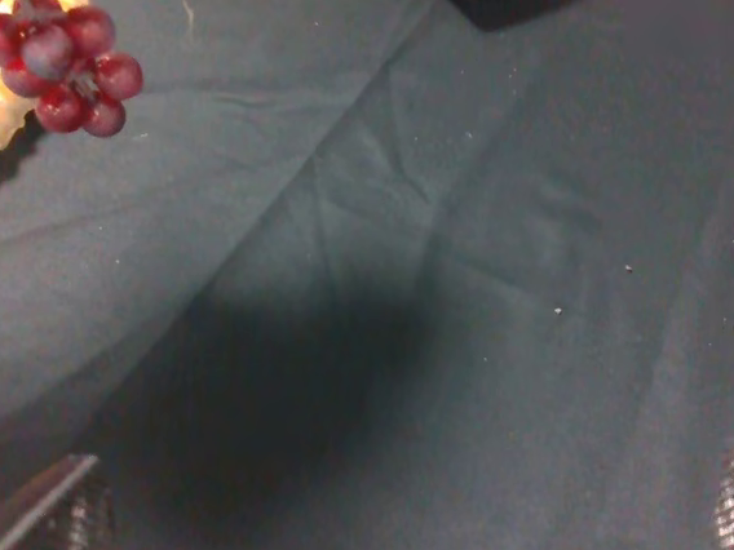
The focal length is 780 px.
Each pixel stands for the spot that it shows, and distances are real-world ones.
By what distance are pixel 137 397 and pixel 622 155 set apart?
0.285m

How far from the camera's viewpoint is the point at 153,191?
0.433 metres

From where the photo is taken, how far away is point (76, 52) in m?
0.291

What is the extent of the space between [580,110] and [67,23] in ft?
0.926

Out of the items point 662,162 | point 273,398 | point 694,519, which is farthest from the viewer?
point 662,162

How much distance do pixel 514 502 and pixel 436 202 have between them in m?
0.162

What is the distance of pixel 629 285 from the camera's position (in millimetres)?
388

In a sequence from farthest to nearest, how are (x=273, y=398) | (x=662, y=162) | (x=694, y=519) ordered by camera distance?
(x=662, y=162)
(x=273, y=398)
(x=694, y=519)

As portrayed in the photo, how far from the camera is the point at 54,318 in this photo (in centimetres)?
39.8

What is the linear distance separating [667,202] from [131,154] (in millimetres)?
296

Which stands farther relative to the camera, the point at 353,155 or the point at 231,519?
the point at 353,155

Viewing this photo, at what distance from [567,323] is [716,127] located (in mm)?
159

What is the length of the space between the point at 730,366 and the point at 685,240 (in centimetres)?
7.1

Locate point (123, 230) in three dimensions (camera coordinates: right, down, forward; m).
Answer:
(-0.131, -0.024, 0.421)

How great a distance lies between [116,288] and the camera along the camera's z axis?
15.89 inches

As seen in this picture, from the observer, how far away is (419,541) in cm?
33.2

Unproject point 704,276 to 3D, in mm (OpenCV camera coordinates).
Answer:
(169, 1, 390)

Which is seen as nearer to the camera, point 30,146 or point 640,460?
point 640,460

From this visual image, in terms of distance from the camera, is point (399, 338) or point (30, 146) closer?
point (399, 338)

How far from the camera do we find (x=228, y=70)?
0.474 m

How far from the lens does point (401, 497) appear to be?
13.44 inches

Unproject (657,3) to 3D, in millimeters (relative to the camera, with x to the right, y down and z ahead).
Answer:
(183, -171, 497)

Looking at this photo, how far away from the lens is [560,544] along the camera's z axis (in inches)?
12.90
